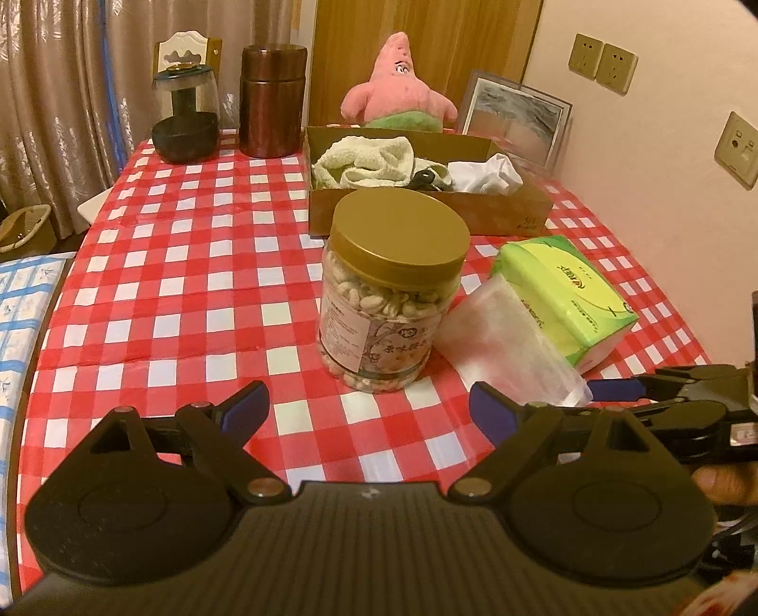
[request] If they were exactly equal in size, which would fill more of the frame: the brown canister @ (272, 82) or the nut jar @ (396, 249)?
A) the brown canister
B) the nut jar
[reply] B
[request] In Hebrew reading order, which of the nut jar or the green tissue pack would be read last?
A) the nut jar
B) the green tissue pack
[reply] A
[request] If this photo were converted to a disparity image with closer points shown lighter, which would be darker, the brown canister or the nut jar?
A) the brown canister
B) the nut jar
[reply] A
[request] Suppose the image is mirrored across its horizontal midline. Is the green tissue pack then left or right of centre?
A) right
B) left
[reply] A
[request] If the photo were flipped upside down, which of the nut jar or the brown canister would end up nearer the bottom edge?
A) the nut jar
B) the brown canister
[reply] B
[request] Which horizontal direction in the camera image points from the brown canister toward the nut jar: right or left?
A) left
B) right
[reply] B
